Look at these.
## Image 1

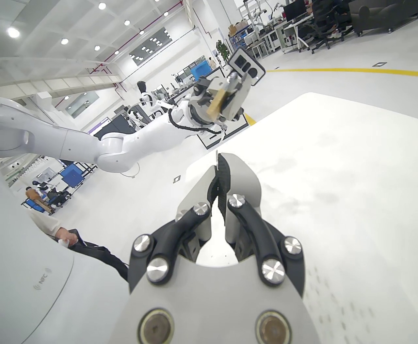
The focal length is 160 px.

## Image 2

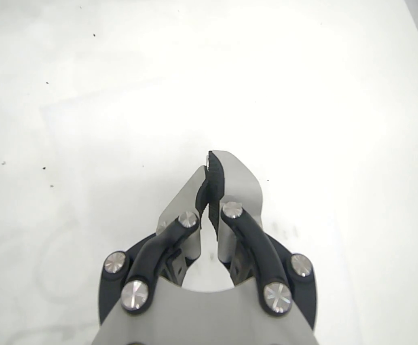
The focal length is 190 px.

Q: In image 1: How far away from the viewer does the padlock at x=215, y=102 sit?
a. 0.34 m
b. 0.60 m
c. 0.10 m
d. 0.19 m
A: d
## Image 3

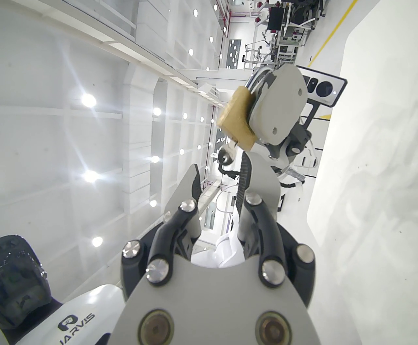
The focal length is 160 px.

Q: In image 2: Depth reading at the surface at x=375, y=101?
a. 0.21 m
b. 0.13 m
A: a
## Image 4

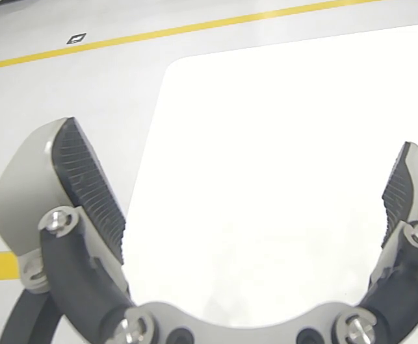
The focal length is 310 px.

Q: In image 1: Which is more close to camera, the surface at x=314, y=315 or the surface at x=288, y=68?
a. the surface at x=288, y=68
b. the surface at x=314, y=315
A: b
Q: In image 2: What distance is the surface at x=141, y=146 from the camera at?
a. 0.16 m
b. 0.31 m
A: a
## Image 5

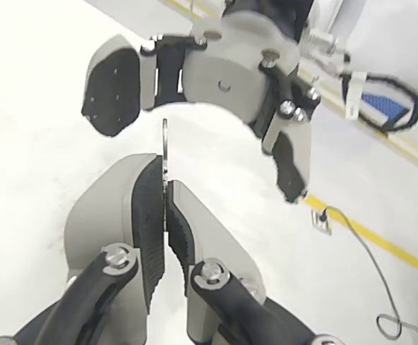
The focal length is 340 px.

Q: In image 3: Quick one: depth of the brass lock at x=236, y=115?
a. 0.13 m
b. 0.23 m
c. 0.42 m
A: a
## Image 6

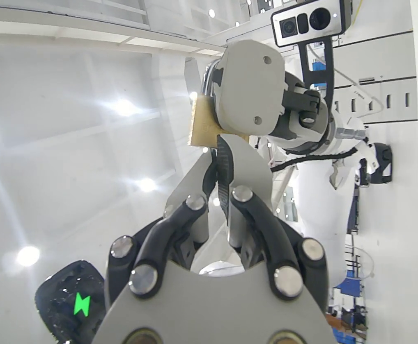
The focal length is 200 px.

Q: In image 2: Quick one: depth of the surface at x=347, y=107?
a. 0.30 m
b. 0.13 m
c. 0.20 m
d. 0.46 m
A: c
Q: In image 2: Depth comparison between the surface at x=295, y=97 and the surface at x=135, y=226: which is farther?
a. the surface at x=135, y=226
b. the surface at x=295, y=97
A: b
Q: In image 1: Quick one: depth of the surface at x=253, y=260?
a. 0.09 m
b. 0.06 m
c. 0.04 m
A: b
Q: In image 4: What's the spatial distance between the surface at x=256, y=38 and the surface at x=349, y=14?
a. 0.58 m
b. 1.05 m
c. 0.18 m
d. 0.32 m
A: a
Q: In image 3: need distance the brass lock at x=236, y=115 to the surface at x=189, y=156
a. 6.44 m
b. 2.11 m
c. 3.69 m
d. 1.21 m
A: a
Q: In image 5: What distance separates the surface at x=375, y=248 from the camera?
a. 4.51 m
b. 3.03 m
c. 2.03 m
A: c
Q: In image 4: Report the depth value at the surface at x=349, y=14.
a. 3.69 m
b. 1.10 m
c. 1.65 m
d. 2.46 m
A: c
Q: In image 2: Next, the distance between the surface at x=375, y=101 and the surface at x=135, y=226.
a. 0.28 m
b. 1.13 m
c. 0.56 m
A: a
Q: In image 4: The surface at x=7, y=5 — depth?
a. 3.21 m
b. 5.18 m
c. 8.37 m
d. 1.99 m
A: a
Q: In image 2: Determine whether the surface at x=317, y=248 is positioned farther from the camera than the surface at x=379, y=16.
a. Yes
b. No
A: b
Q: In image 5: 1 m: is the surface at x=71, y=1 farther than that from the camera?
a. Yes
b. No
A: b
